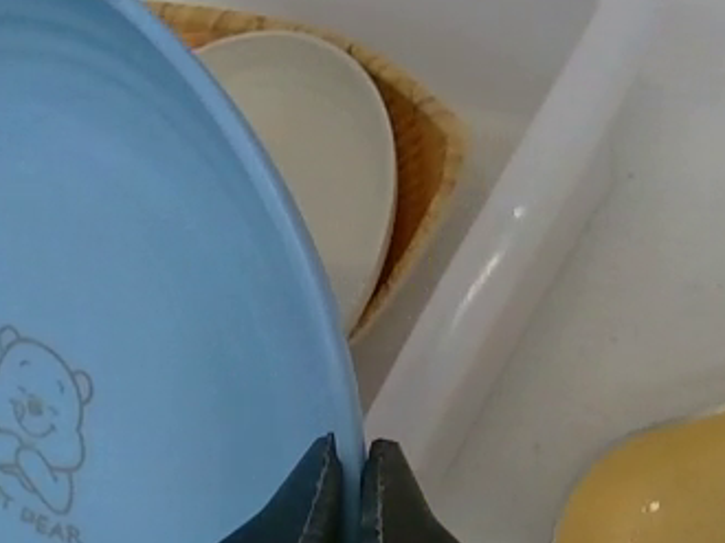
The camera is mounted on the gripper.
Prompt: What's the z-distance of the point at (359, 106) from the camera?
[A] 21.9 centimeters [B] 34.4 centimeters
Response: B

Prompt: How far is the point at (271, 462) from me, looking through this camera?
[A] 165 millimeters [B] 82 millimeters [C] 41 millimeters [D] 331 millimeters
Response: A

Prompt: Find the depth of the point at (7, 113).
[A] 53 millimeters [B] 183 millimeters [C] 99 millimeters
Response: B

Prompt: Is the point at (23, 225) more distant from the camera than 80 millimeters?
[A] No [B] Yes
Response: B

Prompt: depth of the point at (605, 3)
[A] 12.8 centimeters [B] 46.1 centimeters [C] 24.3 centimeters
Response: C

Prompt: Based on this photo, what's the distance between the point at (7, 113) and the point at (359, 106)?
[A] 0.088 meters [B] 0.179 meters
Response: B

